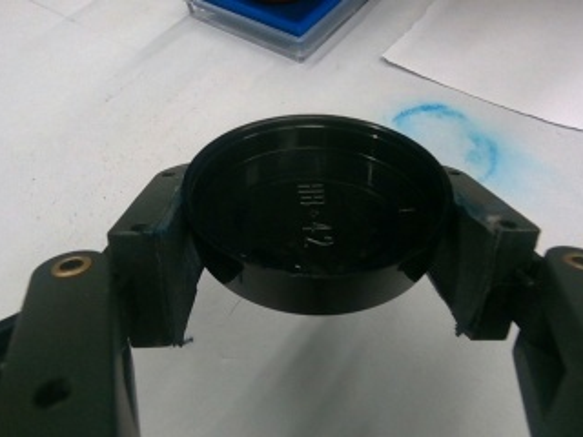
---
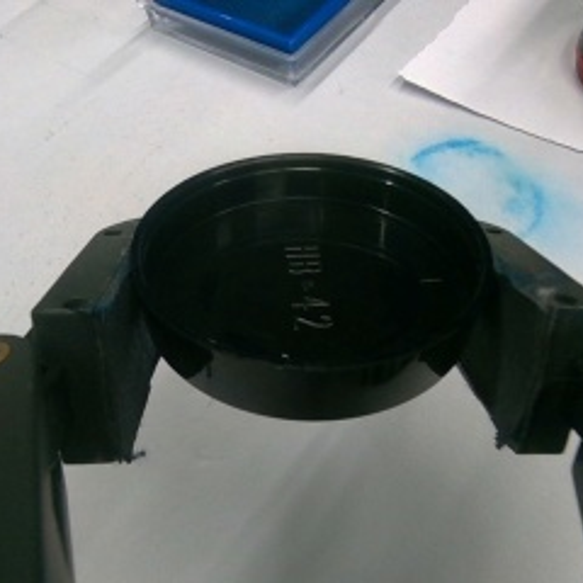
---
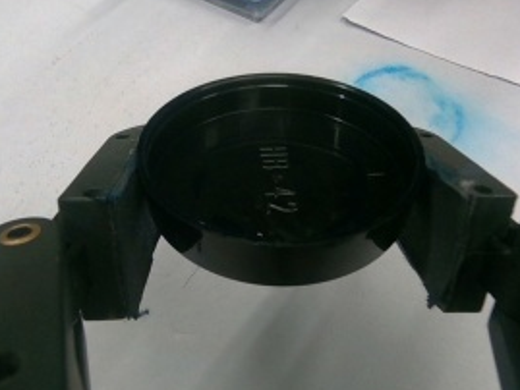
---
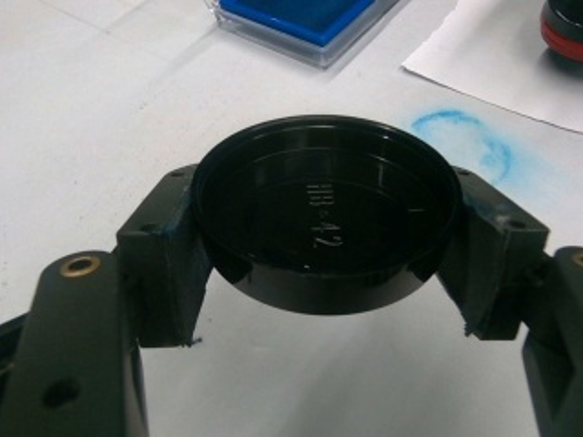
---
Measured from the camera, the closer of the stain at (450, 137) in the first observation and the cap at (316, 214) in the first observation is the cap.
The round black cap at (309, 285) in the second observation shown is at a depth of 102 mm.
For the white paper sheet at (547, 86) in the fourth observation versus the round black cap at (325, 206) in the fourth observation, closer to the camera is the round black cap.
